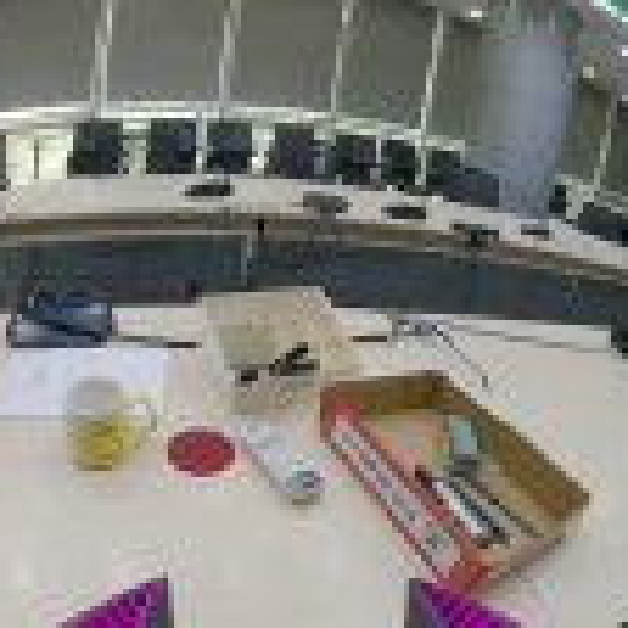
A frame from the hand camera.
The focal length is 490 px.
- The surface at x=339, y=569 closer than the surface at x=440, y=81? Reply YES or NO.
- YES
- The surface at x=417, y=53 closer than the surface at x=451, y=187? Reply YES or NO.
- NO
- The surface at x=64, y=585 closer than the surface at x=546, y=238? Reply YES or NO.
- YES
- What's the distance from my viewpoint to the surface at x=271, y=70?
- 5.08 meters
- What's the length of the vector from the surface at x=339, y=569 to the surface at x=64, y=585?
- 0.29 meters
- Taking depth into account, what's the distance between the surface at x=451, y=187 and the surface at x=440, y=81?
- 3.14 meters
